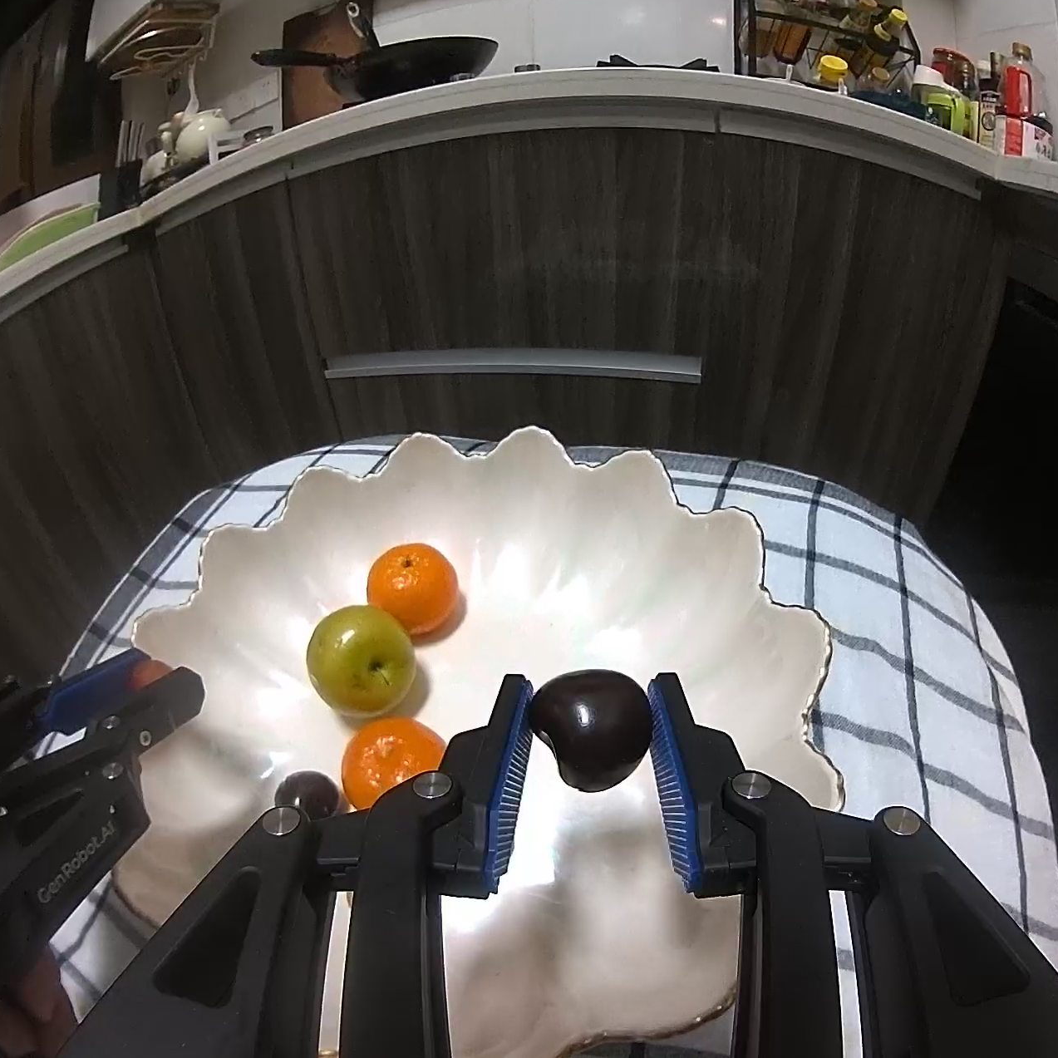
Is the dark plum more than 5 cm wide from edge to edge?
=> nope
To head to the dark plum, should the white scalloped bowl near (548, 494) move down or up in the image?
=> down
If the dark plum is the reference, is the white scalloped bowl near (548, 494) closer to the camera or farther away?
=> farther
